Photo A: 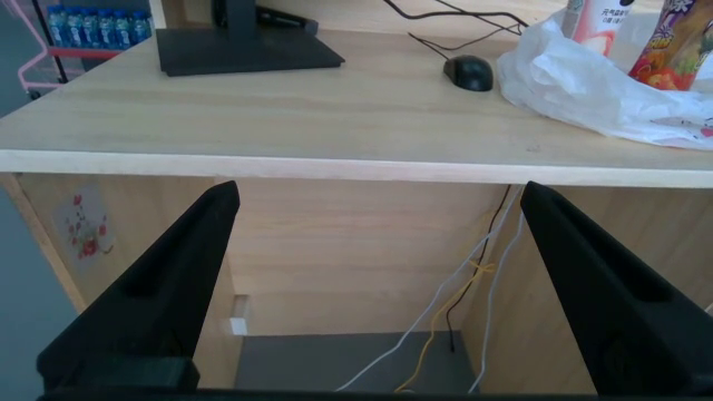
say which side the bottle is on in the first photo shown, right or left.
right

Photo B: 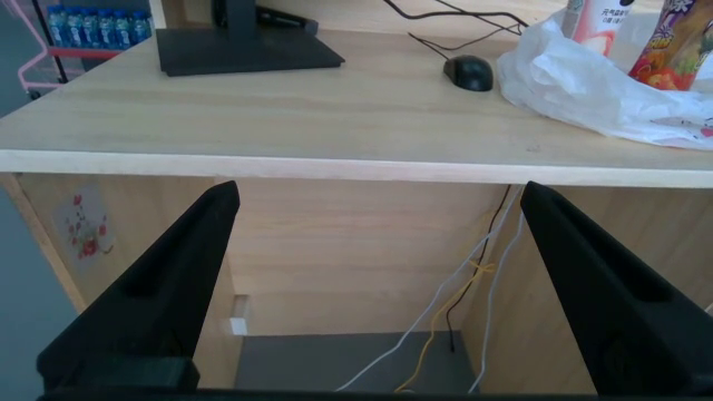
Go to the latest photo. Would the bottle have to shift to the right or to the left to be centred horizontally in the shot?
left

